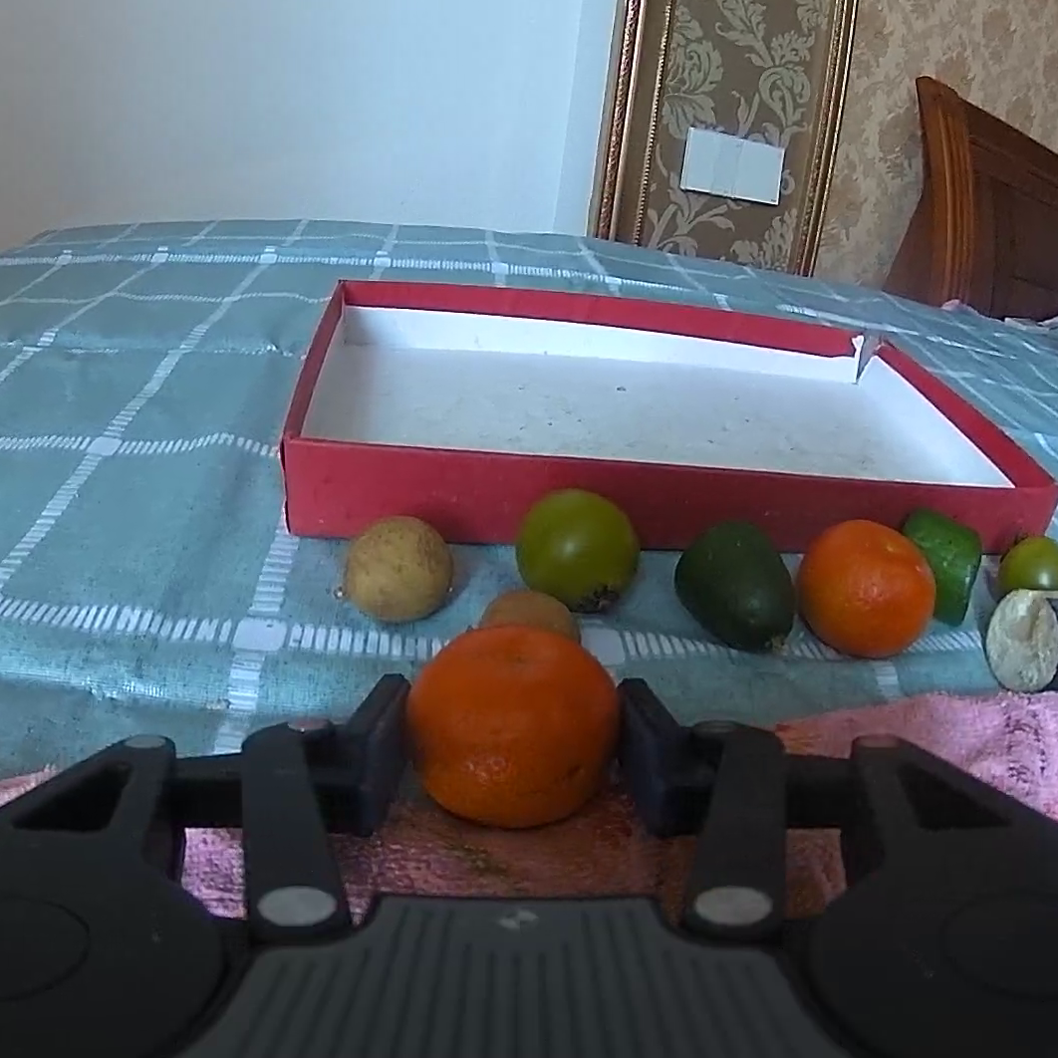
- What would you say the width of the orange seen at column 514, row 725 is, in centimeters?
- roughly 4.0 centimeters
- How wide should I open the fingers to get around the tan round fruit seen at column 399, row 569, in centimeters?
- roughly 3.0 centimeters
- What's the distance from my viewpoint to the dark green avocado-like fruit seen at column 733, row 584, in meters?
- roughly 0.197 meters
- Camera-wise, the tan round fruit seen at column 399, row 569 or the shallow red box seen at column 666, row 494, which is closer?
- the tan round fruit
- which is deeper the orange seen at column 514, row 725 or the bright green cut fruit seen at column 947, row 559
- the bright green cut fruit
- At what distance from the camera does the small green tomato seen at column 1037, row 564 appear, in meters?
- roughly 0.218 meters
